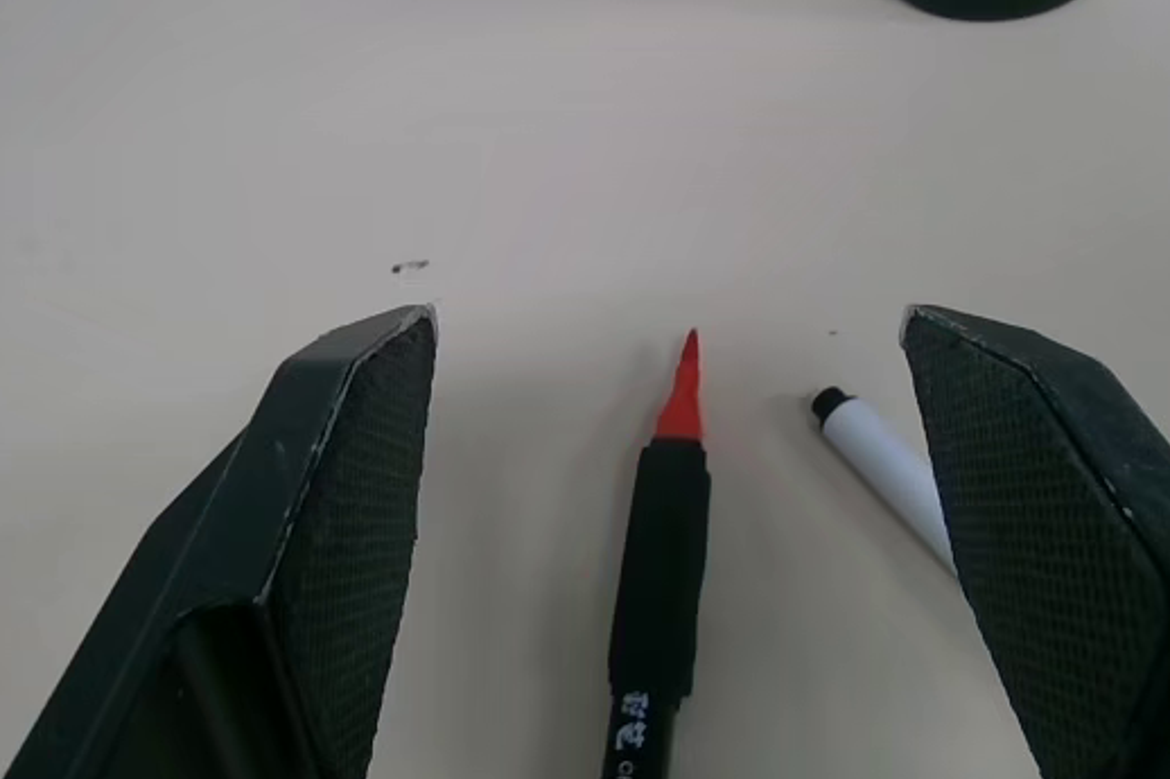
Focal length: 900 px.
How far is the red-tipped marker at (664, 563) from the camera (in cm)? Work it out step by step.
Real size ≈ 1.4 cm
Opposite edges: (621, 559), (704, 568)
Apparent size = √((704 − 621)² + (568 − 559)²) = 83 px
Depth = focal length × real size / apparent size = 900 × 1.4 / 83 = 15.2 cm
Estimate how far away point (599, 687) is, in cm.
14.5
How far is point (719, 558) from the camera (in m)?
0.15
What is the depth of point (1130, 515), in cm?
6.3
